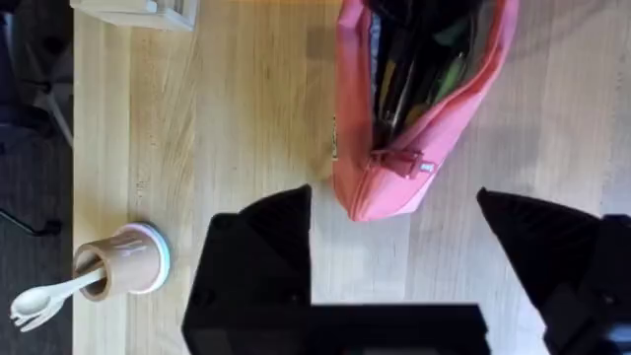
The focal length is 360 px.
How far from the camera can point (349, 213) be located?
265mm

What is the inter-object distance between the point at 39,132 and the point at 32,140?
2.224 feet

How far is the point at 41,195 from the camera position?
1600 mm

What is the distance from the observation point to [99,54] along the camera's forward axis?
1.386 feet

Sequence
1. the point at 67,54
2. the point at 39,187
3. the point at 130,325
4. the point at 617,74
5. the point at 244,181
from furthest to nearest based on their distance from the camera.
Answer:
the point at 39,187 > the point at 67,54 > the point at 130,325 > the point at 244,181 > the point at 617,74

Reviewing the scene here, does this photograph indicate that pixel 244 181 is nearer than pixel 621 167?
No

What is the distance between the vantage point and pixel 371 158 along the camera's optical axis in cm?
24.2

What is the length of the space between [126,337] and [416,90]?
1.399 ft

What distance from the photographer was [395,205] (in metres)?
0.263

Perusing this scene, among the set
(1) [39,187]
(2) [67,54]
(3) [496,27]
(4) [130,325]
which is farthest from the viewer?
(1) [39,187]

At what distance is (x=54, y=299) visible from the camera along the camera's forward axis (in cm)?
33.6

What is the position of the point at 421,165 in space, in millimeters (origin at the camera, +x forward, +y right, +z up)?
(233, 71, 11)

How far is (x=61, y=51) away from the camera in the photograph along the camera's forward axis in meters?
1.527

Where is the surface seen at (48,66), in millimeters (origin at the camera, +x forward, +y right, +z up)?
(1531, -1126, 490)

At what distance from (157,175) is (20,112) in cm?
89.2

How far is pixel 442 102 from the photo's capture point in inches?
8.85

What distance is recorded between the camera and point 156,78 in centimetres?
39.8

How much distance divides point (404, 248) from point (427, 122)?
0.135 metres

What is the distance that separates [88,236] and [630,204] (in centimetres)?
54.5

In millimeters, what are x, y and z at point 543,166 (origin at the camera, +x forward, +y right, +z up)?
(284, 183, 12)

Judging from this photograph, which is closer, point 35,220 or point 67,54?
point 67,54

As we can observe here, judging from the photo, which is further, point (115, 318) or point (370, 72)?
point (115, 318)

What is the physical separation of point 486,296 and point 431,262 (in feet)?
0.167
